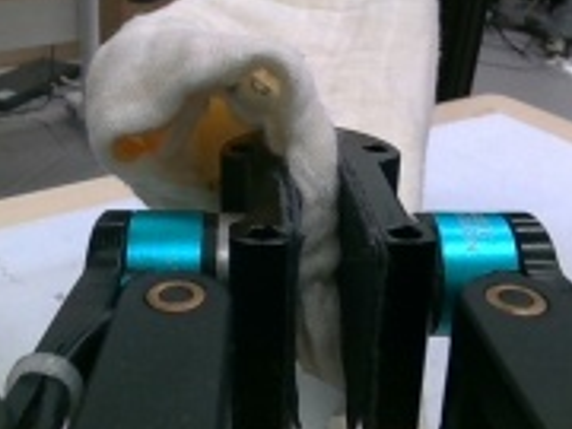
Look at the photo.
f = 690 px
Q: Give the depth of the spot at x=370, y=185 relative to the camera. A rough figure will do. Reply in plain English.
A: It's roughly 9 cm from the lens.
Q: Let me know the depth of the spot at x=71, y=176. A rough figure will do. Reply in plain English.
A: About 190 cm from the camera.
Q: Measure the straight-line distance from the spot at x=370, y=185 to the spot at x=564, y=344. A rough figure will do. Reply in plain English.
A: approx 3 cm
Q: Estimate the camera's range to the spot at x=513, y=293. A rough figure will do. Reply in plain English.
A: It's roughly 7 cm from the lens.
